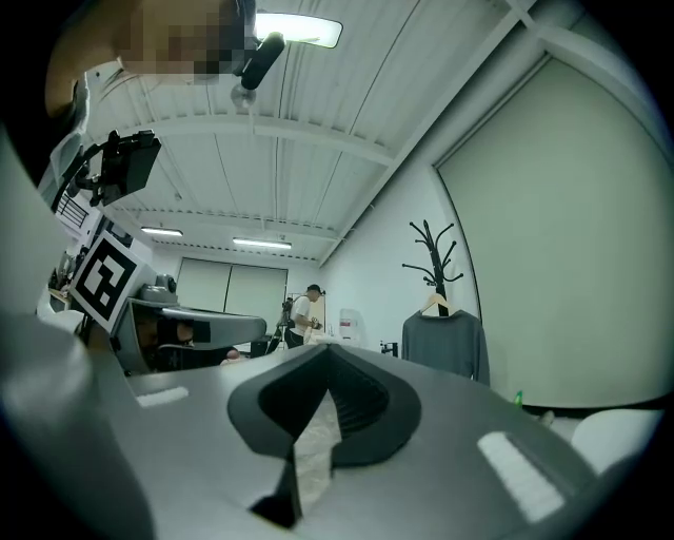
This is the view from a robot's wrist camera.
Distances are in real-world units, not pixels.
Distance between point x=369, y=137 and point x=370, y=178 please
2.0 ft or so.
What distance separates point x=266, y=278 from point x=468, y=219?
Somewhere around 15.9 ft.
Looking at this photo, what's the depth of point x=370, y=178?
Point x=370, y=178 sits about 6.5 ft away.
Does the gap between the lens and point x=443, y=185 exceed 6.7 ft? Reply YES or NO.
NO.
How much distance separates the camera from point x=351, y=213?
Point x=351, y=213 sits about 9.0 ft away.
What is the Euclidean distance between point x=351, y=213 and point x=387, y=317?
That's roughly 6.2 ft.
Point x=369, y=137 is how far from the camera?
4.6 ft from the camera.
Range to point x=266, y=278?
Depth: 15.1 ft.
